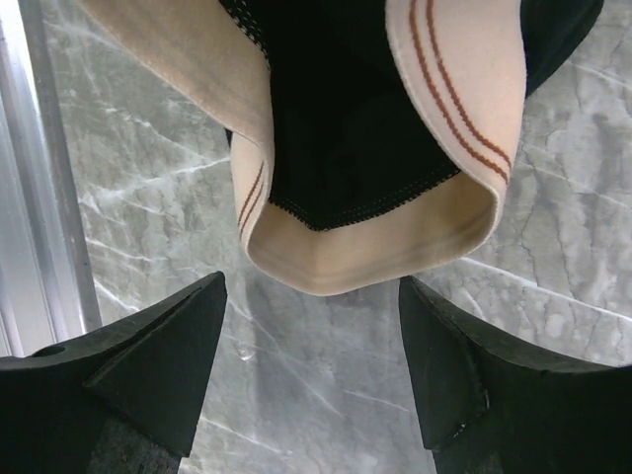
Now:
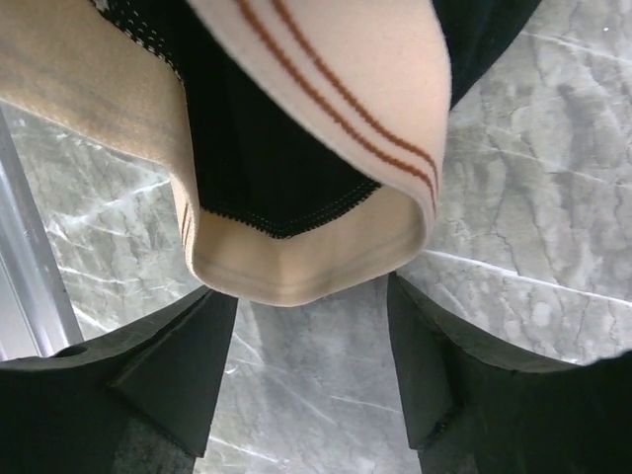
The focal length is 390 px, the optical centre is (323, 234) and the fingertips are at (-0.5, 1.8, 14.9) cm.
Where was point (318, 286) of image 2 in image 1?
[353, 279]
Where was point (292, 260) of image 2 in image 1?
[327, 252]
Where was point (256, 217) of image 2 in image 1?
[297, 208]
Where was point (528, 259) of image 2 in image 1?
[548, 271]
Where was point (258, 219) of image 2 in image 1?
[299, 210]
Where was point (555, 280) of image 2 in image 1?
[571, 294]
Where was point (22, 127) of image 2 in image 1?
[71, 97]
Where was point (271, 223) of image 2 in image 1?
[309, 215]
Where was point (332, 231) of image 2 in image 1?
[373, 227]
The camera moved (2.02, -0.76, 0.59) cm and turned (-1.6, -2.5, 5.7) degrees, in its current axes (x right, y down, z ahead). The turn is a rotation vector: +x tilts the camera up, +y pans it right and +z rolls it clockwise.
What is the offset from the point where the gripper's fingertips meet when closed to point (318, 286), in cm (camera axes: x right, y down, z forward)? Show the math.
In image 1: (353, 279)
Lens distortion: small
Corrected for the turn = (353, 279) rotated by (1.6, 2.5, -5.7) degrees = (374, 264)
Disparity in x = 374 - 318 = 56 px
Pixels from centre = 374 - 323 = 51 px
Depth = (focal length * move right - pixels from centre * move ahead) / disparity = (390 * 2.02 - 51 * 0.59) / 56 = (787.8 - 30.09) / 56 = 757.71 / 56 = 13.5 cm
Right of the camera = (x - centre x) * depth / focal length = (318 - 323) * 13.5 / 390 = -0.2 cm
Down from the camera = (y - centre y) * depth / focal length = (286 - 234) * 13.5 / 390 = 1.8 cm
Offset = (right, down, depth) - fingertips = (-0.2, 1.8, 13.5) - (-0.5, 1.8, 14.9) = (0.3, 0.0, -1.4) cm
Between the fingers? maybe
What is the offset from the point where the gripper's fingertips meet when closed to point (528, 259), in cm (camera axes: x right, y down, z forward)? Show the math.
In image 1: (548, 271)
Lens distortion: small
Corrected for the turn = (548, 271) rotated by (1.6, 2.5, -5.7) degrees = (573, 237)
Disparity in x = 573 - 528 = 45 px
Pixels from centre = 573 - 323 = 250 px
Depth = (focal length * move right - pixels from centre * move ahead) / disparity = (390 * 2.02 - 250 * 0.59) / 45 = (787.8 - 147.5) / 45 = 640.3 / 45 = 14.2 cm
Right of the camera = (x - centre x) * depth / focal length = (528 - 323) * 14.2 / 390 = 7.5 cm
Down from the camera = (y - centre y) * depth / focal length = (259 - 234) * 14.2 / 390 = 0.9 cm
Offset = (right, down, depth) - fingertips = (7.5, 0.9, 14.2) - (-0.5, 1.8, 14.9) = (8.0, -0.9, -0.7) cm
Between the fingers? no
